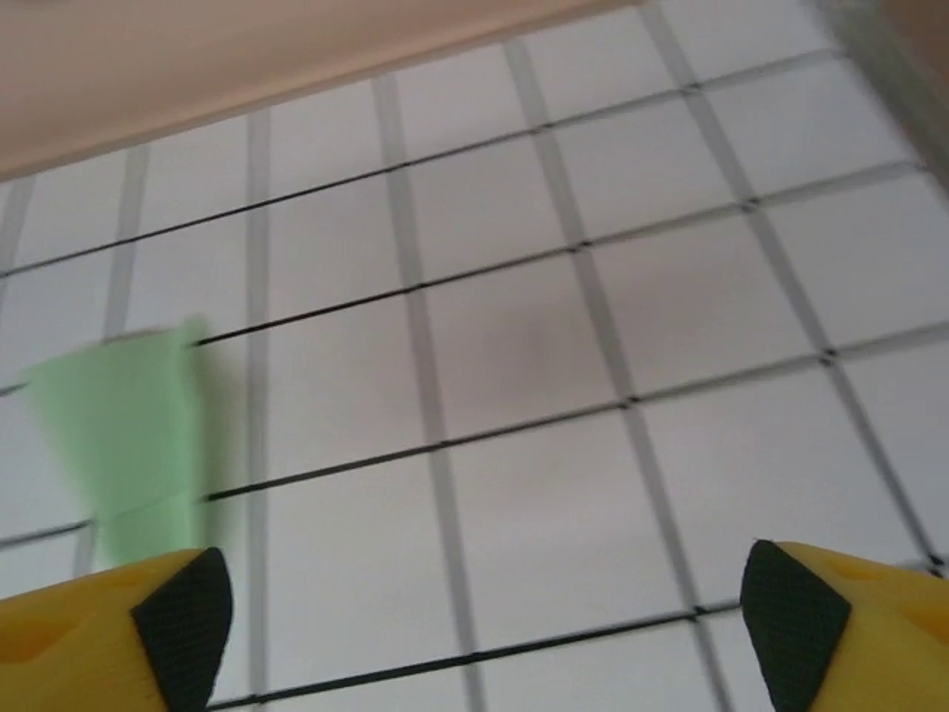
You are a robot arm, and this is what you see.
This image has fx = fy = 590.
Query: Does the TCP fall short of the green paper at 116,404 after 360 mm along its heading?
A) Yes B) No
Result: B
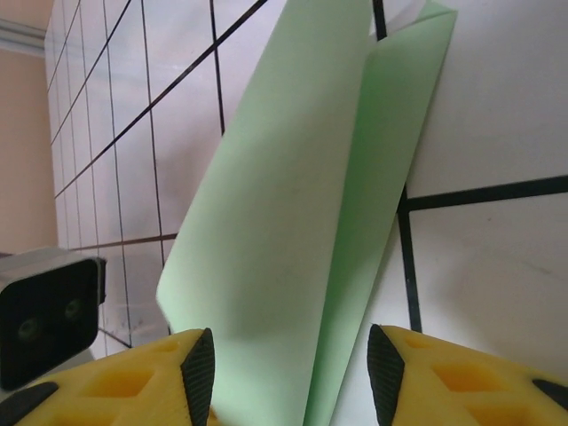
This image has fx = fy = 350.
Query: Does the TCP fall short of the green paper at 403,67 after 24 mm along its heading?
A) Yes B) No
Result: A
